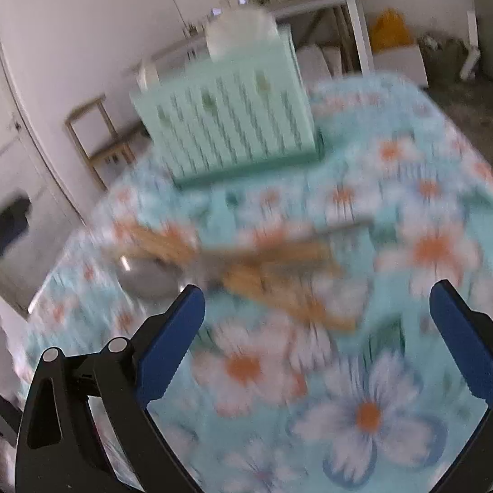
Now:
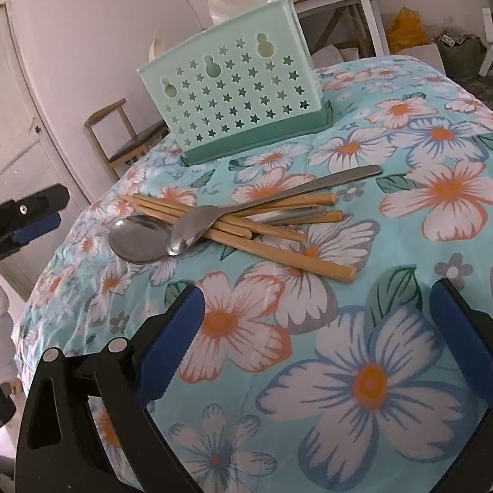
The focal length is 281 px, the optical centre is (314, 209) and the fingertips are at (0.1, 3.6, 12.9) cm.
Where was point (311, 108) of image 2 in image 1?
[305, 146]
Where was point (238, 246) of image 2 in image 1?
[250, 296]
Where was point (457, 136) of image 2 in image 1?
[443, 190]
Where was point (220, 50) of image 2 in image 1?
[217, 83]
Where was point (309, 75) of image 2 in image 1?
[304, 111]
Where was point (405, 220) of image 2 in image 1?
[394, 278]
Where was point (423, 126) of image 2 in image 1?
[412, 176]
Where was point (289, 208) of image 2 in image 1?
[293, 260]
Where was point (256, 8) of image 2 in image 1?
[257, 48]
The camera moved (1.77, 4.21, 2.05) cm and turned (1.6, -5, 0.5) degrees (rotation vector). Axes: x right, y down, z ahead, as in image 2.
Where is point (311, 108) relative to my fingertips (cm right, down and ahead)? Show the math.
Match in image 1: (305, 146)
Lens distortion: too large to triangulate
Depth ≈ 27.1 cm
Right of the camera ≈ -0.3 cm
Down from the camera ≈ -10.2 cm
Offset = (right, down, depth) − fingertips = (-0.3, -10.2, 27.1) − (0.1, 3.6, 12.9) = (-0.4, -13.8, 14.2) cm
Between the fingers? no
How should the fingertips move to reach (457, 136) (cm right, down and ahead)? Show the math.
Match in image 1: (443, 190)
Lens distortion: too large to triangulate
Depth ≈ 17.7 cm
Right of the camera ≈ 10.2 cm
Down from the camera ≈ -5.2 cm
Offset = (right, down, depth) − fingertips = (10.2, -5.2, 17.7) − (0.1, 3.6, 12.9) = (10.1, -8.8, 4.8) cm
Between the fingers? no
